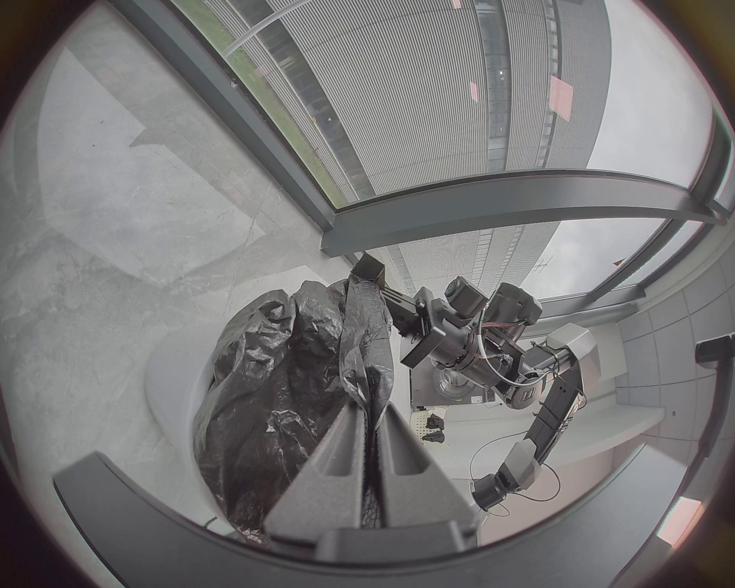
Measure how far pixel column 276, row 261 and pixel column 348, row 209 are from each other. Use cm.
34.4cm
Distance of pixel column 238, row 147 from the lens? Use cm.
34.4cm
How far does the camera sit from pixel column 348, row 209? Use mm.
672mm
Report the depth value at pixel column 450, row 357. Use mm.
197mm
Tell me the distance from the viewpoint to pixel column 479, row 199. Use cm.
49.9cm
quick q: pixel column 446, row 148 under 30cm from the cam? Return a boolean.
False
